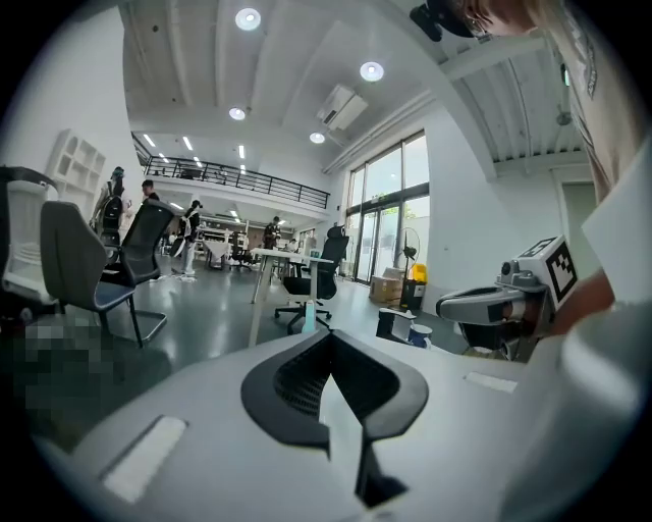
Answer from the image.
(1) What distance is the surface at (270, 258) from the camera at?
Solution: 1.015 m from the camera.
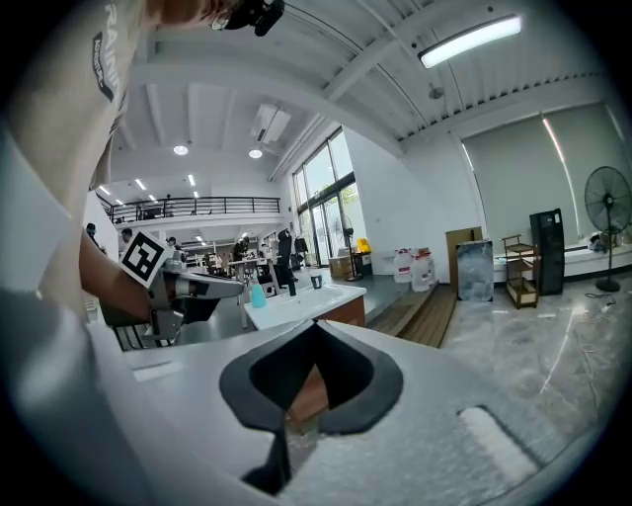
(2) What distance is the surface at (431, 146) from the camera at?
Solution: 1.899 m from the camera.
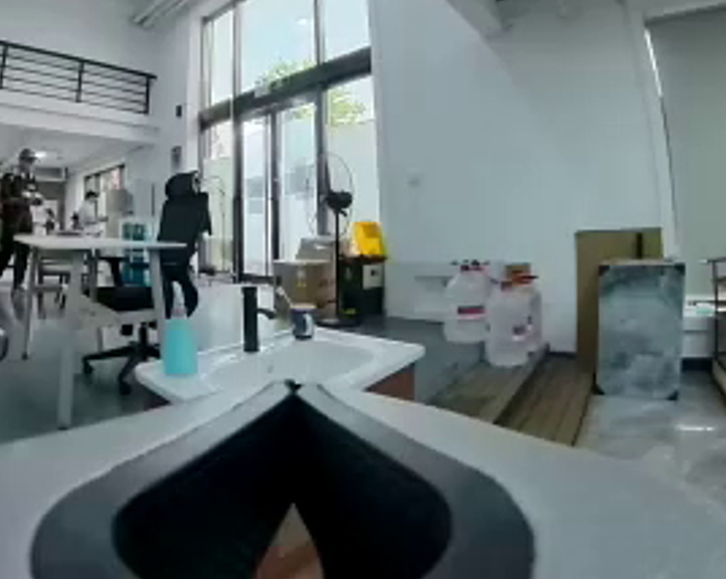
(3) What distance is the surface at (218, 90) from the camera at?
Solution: 5.254 m from the camera.
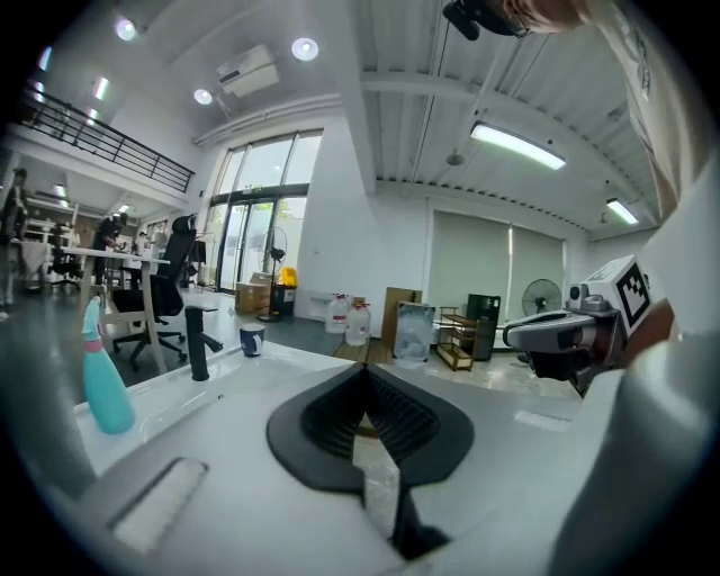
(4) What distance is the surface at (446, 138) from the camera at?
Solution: 1.507 m from the camera.
